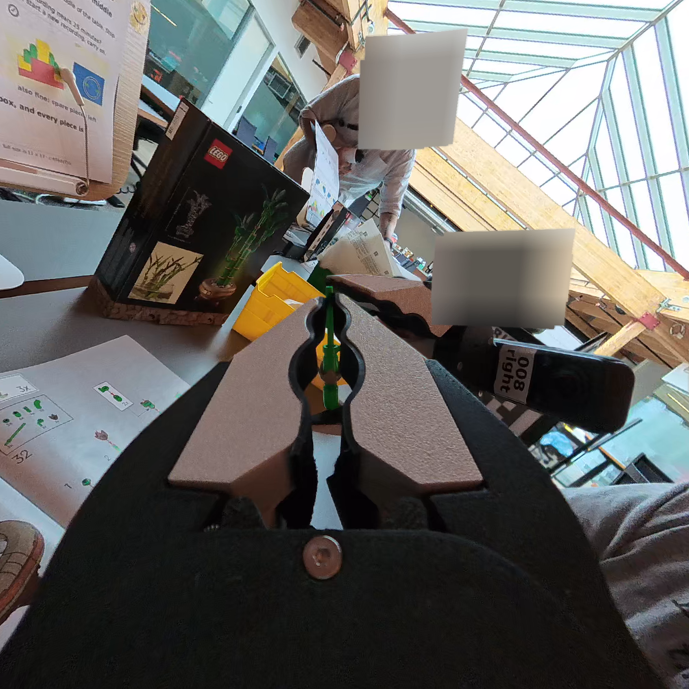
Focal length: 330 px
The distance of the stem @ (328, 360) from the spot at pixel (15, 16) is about 34 cm.
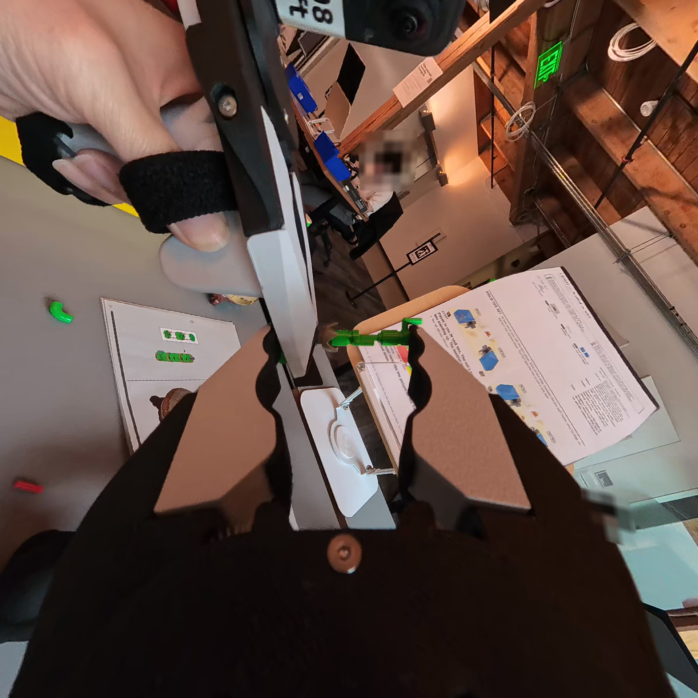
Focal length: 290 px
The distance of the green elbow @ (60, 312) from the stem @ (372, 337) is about 31 cm.
